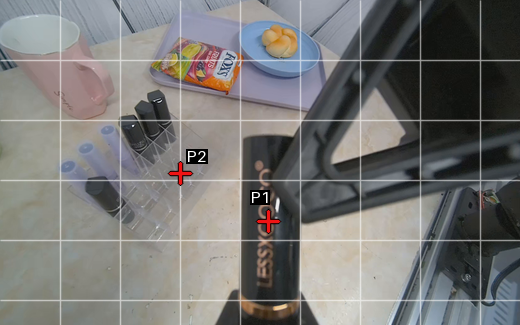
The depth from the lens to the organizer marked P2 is 0.32 meters.
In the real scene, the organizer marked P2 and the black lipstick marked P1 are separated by 0.28 meters, point to point.
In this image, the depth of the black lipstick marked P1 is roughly 0.07 meters.
